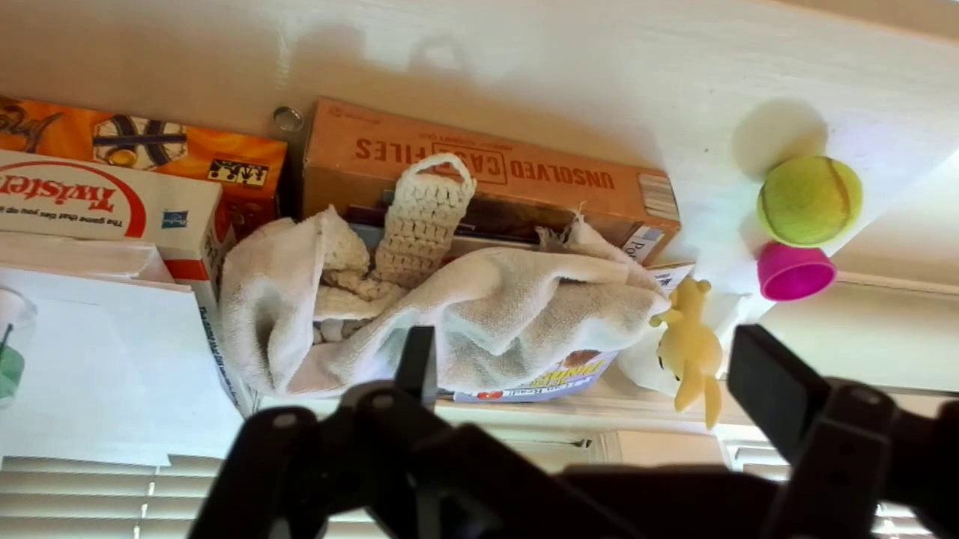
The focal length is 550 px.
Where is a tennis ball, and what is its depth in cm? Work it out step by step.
Location: (811, 193)
Opposite edges: (809, 156), (809, 247)
Apparent size = 247 − 156 = 91 px
Physical size ≈ 6.1 cm
Depth = focal length × physical size / apparent size = 550 × 6.1 / 91 = 36.9 cm
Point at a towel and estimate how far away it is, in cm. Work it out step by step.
Location: (521, 308)
Opposite edges: (220, 305), (662, 292)
Apparent size = √((662 − 220)² + (305 − 292)²) = 442 px
Physical size ≈ 26.9 cm
Depth = focal length × physical size / apparent size = 550 × 26.9 / 442 = 33.5 cm
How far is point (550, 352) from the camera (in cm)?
35.9
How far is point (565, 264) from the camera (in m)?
0.328
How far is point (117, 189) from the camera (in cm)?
29.5
